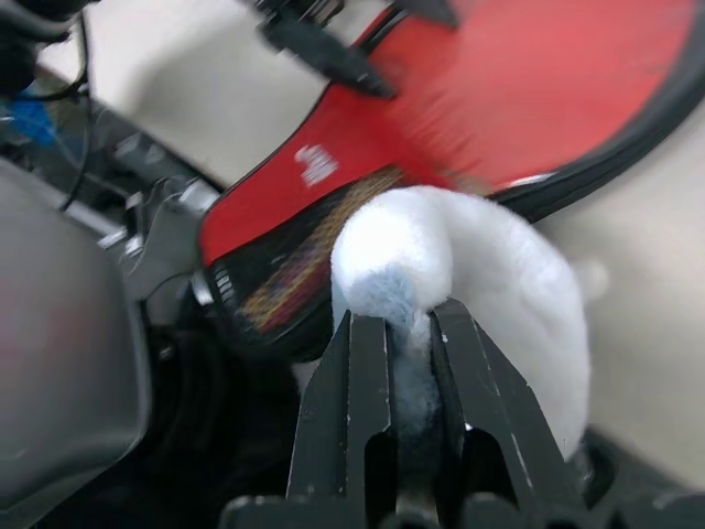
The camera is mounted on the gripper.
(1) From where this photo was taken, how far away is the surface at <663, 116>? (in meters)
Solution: Approximately 0.161m.
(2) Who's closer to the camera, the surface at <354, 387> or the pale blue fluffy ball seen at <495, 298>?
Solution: It's the surface at <354, 387>.
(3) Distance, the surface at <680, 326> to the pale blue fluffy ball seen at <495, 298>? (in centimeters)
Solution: My estimate is 8.6cm.
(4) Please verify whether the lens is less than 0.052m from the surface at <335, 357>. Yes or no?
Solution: No
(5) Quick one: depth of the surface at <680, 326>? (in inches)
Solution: Depth: 5.6in.
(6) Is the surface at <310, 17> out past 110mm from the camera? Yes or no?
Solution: Yes
